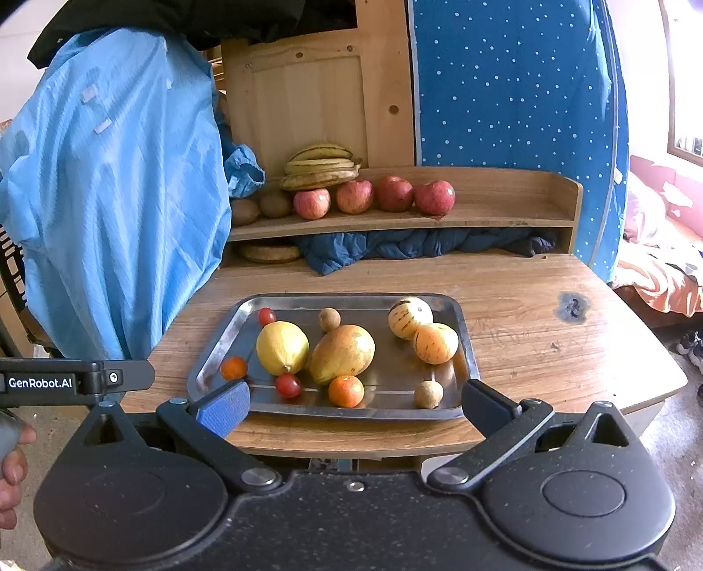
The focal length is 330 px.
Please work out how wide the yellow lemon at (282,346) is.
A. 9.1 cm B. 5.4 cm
B.
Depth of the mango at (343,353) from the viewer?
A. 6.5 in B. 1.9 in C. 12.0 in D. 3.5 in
C.
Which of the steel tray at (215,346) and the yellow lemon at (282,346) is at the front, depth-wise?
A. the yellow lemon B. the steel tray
A.
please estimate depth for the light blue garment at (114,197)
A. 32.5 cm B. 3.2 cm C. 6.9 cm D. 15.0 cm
A.
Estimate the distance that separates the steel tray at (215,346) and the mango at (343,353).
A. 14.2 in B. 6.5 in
B.
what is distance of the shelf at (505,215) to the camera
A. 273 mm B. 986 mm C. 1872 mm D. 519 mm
D.
